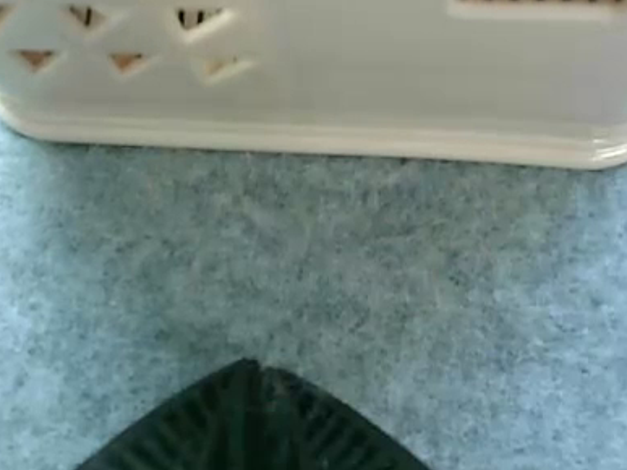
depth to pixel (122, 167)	154 millimeters.
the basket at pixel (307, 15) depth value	99 millimeters.
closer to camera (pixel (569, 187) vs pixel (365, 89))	Pixel (365, 89).
